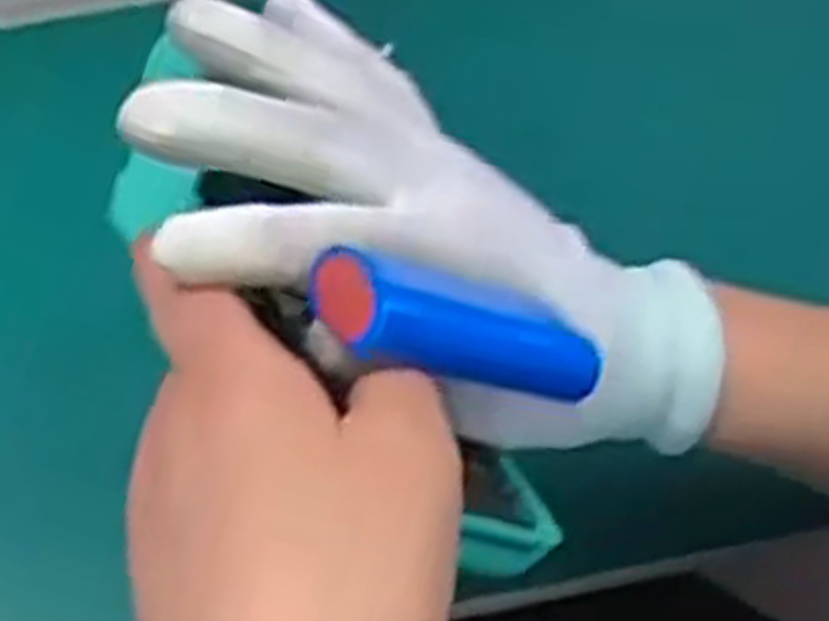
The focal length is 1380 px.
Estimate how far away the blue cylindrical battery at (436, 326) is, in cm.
32.2
